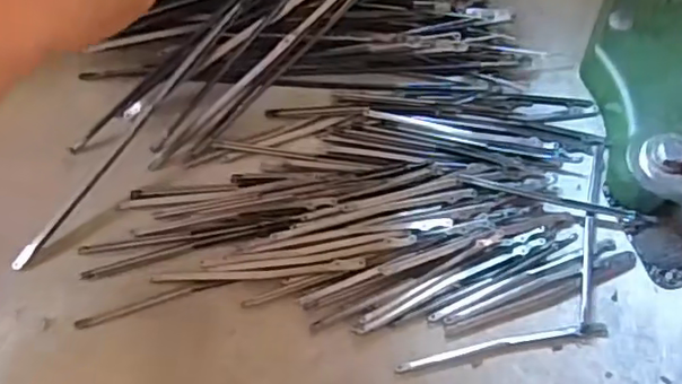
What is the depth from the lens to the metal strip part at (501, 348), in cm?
30.0
